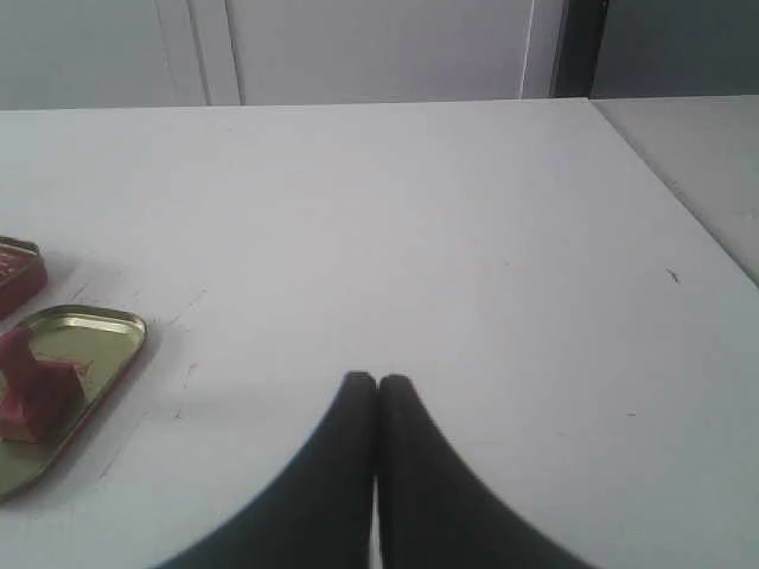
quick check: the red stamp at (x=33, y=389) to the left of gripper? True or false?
True.
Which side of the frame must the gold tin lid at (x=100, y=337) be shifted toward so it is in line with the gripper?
Right.
